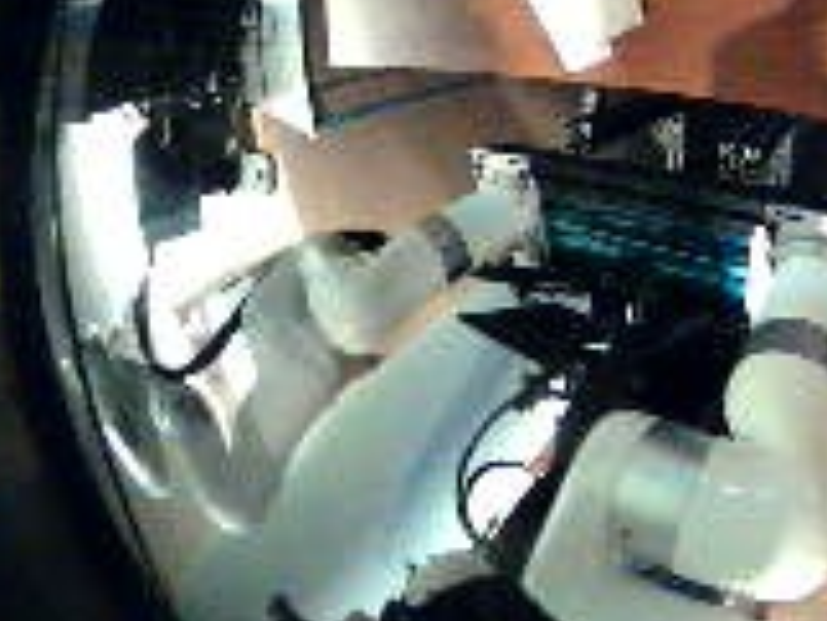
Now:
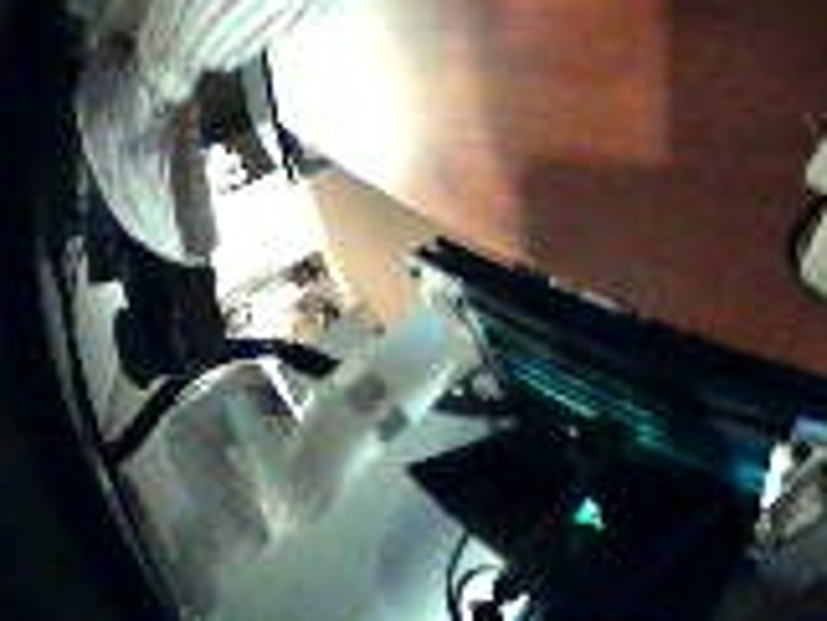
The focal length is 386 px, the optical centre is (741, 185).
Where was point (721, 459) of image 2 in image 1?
[718, 263]
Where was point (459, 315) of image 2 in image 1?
[520, 187]
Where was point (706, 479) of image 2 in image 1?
[705, 295]
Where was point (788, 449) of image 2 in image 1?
[764, 228]
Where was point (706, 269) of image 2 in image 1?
[727, 61]
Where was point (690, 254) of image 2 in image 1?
[721, 55]
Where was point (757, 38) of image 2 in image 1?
out of view
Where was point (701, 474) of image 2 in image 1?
[702, 290]
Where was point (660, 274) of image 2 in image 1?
[705, 69]
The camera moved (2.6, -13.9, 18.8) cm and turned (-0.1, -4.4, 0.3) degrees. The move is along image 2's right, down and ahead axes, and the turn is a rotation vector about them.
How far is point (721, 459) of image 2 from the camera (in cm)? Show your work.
In image 1: (718, 263)
Lens distortion: too large to triangulate
Depth by eye ≈ 29.0 cm
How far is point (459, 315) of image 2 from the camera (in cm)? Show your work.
In image 1: (520, 187)
Lens distortion: too large to triangulate
Depth by eye ≈ 35.0 cm
